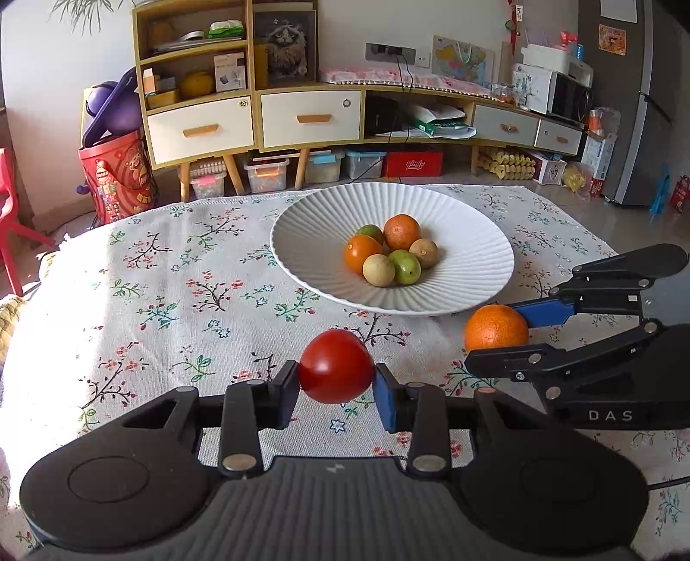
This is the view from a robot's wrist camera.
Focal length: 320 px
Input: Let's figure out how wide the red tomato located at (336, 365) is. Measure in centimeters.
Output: Roughly 3.4 cm
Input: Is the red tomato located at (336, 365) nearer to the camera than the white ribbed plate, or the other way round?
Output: The red tomato
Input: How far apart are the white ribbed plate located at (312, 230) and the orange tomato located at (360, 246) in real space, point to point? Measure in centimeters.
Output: Roughly 5.7 cm
